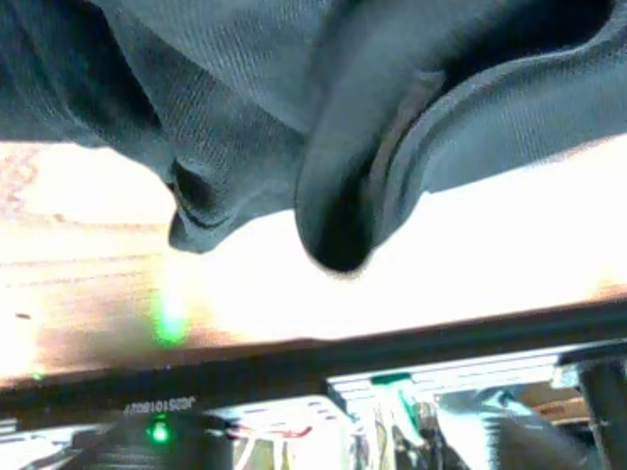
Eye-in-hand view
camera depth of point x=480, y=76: 10.9cm
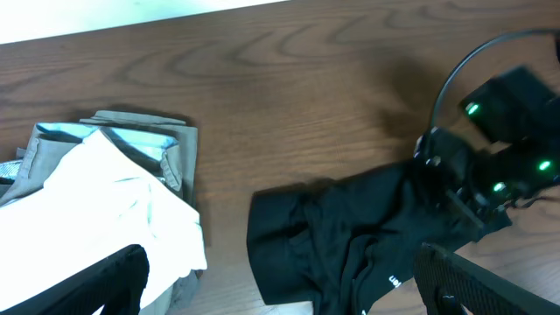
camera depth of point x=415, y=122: 54.4cm
